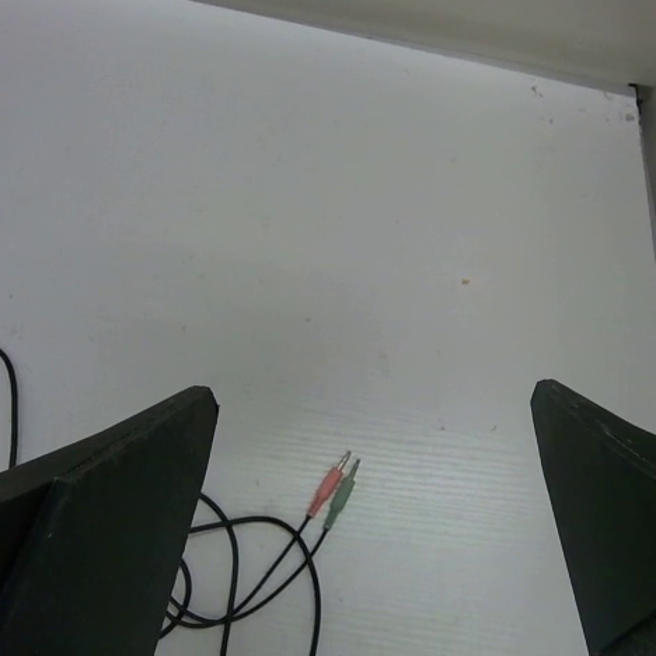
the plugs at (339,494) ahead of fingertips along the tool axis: 6.3 cm
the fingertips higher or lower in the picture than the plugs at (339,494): higher
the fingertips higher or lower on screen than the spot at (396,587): higher
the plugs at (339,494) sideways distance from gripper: 2.8 cm left
